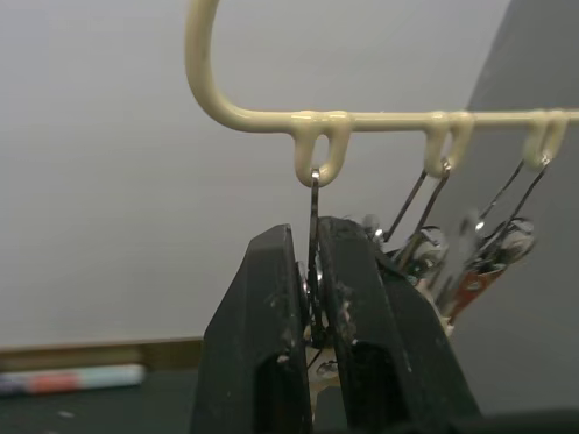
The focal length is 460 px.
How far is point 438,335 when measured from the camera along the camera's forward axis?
6.9cm

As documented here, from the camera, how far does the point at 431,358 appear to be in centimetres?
6.5

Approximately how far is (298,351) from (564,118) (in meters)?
0.169

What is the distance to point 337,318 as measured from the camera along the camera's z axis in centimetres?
7.2

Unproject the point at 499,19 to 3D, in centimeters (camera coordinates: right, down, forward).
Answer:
(40.7, -38.4, 89.4)

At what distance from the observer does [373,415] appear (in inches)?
2.51

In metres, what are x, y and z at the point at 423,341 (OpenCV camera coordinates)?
(0.019, 0.018, 0.067)

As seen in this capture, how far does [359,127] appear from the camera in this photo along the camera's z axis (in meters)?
0.137

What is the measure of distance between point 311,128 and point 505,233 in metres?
0.054

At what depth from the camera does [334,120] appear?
4.38 inches

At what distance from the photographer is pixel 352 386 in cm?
6.5

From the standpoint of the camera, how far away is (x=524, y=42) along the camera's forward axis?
844 millimetres

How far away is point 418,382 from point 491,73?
97.1 cm

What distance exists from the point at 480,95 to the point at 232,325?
3.200 feet

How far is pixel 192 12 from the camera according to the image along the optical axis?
9.4 cm

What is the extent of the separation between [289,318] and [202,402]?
1.7 cm

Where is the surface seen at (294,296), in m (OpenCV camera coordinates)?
(0.001, 0.013, 0.075)

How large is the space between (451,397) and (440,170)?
0.242 ft
